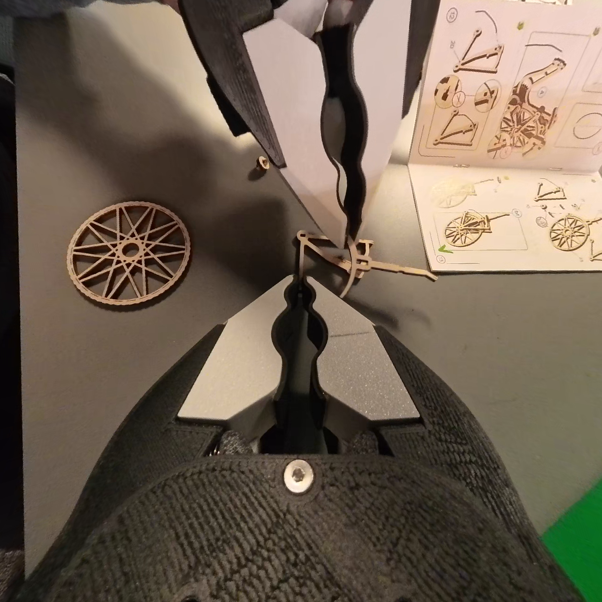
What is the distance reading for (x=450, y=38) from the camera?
0.158 meters

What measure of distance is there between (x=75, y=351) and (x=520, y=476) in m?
0.245

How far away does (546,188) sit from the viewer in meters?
0.195

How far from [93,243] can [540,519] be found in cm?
28.6

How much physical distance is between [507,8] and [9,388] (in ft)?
1.165

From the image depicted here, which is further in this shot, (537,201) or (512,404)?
(537,201)

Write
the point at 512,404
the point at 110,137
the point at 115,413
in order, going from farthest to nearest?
the point at 110,137 > the point at 512,404 > the point at 115,413

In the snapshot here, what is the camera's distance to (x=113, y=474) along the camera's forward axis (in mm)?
54

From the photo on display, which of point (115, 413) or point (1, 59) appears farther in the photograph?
point (1, 59)

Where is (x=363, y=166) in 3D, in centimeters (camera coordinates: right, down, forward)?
(3.0, -6.3, 11.9)

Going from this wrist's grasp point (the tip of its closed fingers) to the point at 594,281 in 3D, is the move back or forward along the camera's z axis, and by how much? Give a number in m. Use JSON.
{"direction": "forward", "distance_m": 0.023}

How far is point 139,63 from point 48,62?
0.203 ft

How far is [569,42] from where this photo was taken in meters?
0.161

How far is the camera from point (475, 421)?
0.211 feet

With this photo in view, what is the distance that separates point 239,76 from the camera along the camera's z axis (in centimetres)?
8.4

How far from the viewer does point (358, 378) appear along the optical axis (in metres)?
0.075

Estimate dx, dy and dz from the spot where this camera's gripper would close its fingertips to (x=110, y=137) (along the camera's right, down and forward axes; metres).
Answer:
(-0.128, -0.097, 0.018)

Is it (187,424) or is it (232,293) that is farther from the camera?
(232,293)

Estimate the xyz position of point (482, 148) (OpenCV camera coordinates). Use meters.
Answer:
(0.135, -0.114, 0.189)

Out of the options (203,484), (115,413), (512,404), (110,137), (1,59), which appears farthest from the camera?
(1,59)

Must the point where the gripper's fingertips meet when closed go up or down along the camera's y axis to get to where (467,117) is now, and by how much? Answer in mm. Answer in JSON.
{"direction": "up", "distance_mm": 116}

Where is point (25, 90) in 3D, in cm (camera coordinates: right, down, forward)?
(-19.0, -14.6, 17.5)

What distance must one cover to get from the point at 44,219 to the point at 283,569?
0.207 metres

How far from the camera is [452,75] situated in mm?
166

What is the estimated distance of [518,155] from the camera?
0.194 meters

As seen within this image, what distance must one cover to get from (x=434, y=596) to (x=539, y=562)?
0.070 ft

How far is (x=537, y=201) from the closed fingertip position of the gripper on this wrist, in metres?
0.193
